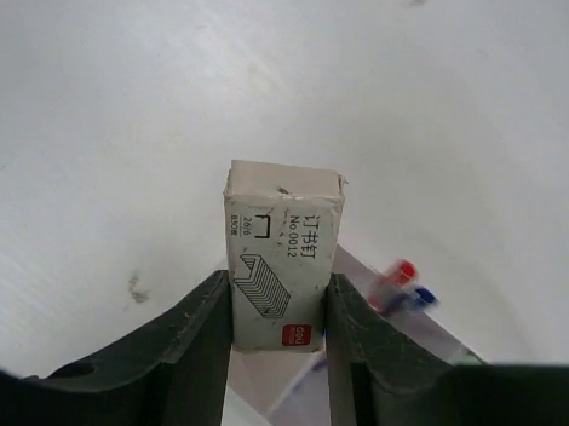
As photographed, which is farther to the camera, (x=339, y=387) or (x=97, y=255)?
(x=97, y=255)

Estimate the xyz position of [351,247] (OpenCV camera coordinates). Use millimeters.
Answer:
(47, 24, 332)

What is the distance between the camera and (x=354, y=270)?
24.6cm

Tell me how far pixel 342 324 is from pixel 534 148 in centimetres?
32.9

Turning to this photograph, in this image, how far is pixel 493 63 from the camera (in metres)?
0.35

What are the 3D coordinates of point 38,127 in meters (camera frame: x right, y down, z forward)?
(-0.141, -0.049, 0.273)

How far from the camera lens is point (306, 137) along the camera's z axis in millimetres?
315

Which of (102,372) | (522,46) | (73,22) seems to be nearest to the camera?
(102,372)

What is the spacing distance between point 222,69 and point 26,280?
0.17m

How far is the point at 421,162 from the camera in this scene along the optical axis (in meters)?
0.34

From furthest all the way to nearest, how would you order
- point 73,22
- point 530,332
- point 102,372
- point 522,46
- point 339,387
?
1. point 530,332
2. point 522,46
3. point 73,22
4. point 339,387
5. point 102,372

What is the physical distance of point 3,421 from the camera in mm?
39

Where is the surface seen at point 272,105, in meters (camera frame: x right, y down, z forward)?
(-0.007, -0.069, 0.308)

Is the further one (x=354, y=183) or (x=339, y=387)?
(x=354, y=183)

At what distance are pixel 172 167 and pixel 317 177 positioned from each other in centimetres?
18.5

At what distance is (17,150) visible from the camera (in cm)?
27.2

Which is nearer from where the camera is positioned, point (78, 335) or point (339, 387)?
point (339, 387)

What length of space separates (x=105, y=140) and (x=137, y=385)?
0.25 metres

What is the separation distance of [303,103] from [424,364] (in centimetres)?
25.5

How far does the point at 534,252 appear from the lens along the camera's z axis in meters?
0.37

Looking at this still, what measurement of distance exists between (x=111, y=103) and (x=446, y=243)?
25.0 cm

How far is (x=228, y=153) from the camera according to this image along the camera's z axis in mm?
303

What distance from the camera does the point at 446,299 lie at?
35.7 cm
